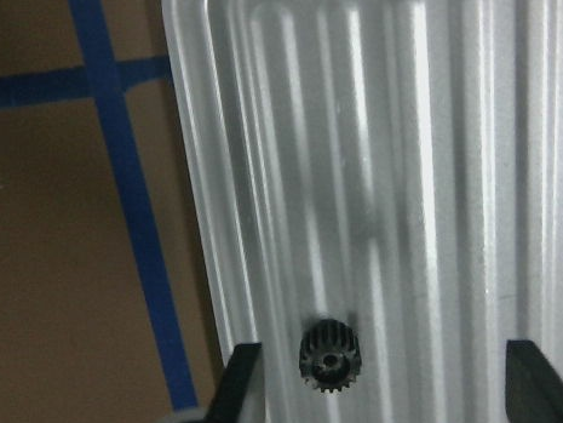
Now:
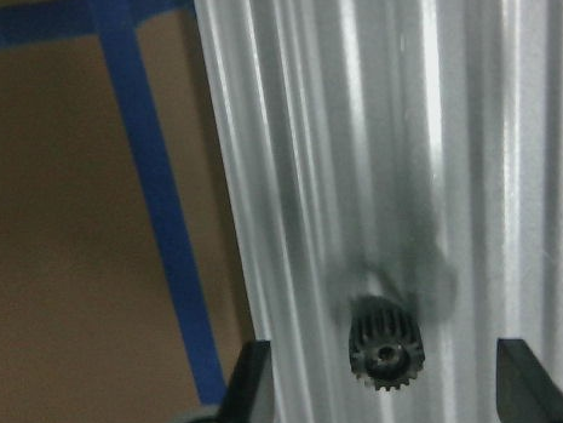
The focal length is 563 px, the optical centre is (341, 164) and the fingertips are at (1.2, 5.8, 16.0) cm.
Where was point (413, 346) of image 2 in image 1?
[351, 353]
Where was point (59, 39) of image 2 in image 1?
[61, 100]
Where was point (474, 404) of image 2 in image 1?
[406, 405]
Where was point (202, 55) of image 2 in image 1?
[178, 115]
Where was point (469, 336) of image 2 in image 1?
[400, 346]
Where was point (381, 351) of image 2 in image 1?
[325, 359]
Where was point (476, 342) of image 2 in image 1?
[406, 351]
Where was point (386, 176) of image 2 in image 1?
[328, 212]
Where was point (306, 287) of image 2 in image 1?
[264, 305]
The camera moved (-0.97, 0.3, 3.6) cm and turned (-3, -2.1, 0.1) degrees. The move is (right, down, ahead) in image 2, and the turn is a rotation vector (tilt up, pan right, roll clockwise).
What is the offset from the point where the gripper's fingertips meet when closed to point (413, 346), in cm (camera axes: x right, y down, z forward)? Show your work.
In image 1: (351, 353)
Lens distortion: small
Without the rotation = (351, 353) rotated by (3, 2.1, -0.1) degrees = (372, 321)
Disparity in x = 372 - 413 = -41 px
Pixels from centre = 372 - 341 = 31 px
Depth = (focal length * move right - pixels from centre * move ahead) / disparity = (563 * (-0.97) - 31 * 3.6) / (-41) = (-546.11 - 111.6) / (-41) = -657.71 / (-41) = 16.0 cm
Right of the camera = (x - centre x) * depth / focal length = (413 - 341) * 16.0 / 563 = 2.0 cm
Down from the camera = (y - centre y) * depth / focal length = (346 - 164) * 16.0 / 563 = 5.2 cm
Offset = (right, down, depth) - fingertips = (2.0, 5.2, 16.0) - (1.2, 5.8, 16.0) = (0.8, -0.6, 0.0) cm
Is that point where the fingertips would close? yes
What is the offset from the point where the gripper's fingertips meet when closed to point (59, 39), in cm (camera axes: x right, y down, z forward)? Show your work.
In image 1: (61, 100)
Lens distortion: small
Without the rotation = (61, 100) rotated by (3, 2.1, -0.1) degrees = (84, 72)
Disparity in y = 72 - 39 = 33 px
Pixels from centre = 72 - 164 = -92 px
Depth = (focal length * move down - pixels from centre * move ahead) / disparity = (563 * 0.3 - (-92) * 3.6) / 33 = (168.9 - (-331.2)) / 33 = 500.1 / 33 = 15.2 cm
Right of the camera = (x - centre x) * depth / focal length = (59 - 341) * 15.2 / 563 = -7.6 cm
Down from the camera = (y - centre y) * depth / focal length = (39 - 164) * 15.2 / 563 = -3.4 cm
Offset = (right, down, depth) - fingertips = (-7.6, -3.4, 15.2) - (1.2, 5.8, 16.0) = (-8.8, -9.2, -0.8) cm
Is that point where the fingertips would close? no
